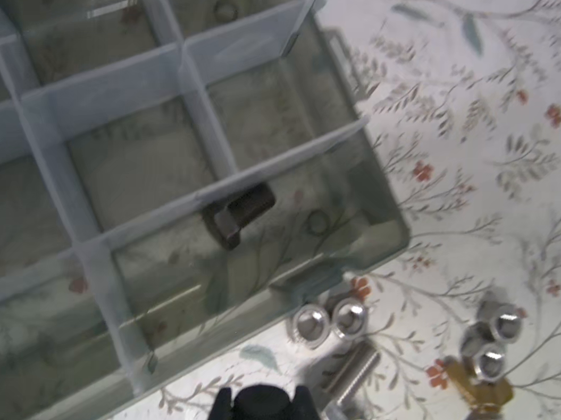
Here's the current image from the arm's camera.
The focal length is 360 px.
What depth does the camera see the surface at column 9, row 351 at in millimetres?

Roughly 180 mm.

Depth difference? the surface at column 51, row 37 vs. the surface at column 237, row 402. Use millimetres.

Roughly 115 mm.

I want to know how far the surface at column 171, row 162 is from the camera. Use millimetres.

Roughly 210 mm.

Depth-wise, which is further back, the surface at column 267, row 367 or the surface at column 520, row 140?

The surface at column 520, row 140.

